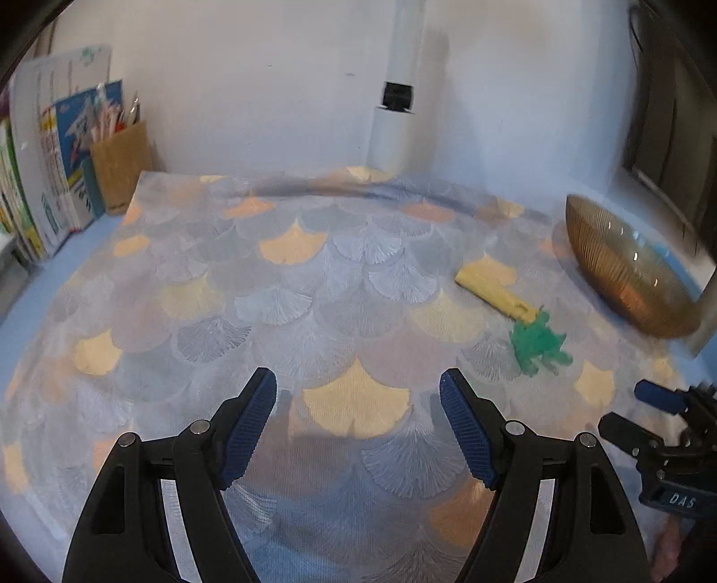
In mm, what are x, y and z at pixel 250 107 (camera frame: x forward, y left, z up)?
(284, 141, 259)

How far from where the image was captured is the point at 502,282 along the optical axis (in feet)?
0.752

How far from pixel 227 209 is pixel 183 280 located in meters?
0.109

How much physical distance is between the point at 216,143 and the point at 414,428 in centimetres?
41.5

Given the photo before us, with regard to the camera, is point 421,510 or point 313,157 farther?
point 313,157

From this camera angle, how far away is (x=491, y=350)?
172 mm

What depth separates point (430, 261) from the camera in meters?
0.225

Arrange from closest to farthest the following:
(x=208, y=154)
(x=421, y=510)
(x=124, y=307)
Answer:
(x=421, y=510), (x=124, y=307), (x=208, y=154)

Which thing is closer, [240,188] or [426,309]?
[426,309]

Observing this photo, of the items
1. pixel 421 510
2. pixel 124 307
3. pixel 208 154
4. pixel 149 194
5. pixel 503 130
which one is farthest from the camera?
pixel 208 154

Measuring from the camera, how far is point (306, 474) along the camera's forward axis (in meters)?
0.109

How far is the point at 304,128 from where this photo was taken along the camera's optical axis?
1.019ft

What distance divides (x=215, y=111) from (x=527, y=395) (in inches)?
18.37

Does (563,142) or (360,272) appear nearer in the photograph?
(360,272)

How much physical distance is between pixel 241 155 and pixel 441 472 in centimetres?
41.8

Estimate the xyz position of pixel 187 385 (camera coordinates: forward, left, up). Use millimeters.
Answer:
(132, 96, -49)

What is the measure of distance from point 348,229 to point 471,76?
27.9cm

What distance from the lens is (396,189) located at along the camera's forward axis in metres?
0.270

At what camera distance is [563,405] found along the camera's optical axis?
14.0cm

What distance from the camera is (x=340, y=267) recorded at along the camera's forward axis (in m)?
0.210

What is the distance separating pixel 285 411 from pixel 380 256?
138 millimetres

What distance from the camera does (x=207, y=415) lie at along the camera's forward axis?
0.400 ft

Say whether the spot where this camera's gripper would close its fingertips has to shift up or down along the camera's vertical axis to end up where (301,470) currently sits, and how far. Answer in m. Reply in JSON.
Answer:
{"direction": "down", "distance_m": 0.045}

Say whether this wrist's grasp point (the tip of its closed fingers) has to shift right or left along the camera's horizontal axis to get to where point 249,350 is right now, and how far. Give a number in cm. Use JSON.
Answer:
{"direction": "left", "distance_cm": 6.3}

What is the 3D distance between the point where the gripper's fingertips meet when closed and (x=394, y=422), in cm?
3.5

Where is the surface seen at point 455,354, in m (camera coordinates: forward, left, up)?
(0.167, -0.064, -0.035)

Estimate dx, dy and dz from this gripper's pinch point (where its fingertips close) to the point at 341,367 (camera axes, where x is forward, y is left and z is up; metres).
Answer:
(0.024, 0.008, -0.004)
